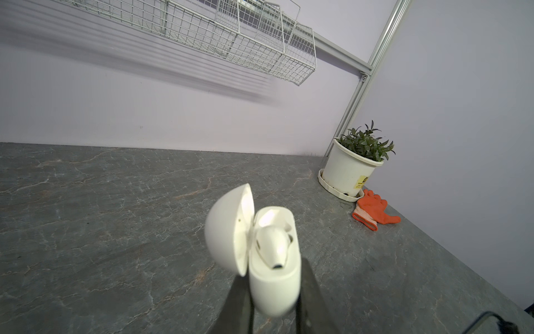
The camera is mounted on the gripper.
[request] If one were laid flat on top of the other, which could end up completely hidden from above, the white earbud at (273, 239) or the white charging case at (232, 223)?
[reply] The white earbud
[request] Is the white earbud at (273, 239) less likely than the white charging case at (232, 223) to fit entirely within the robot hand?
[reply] No
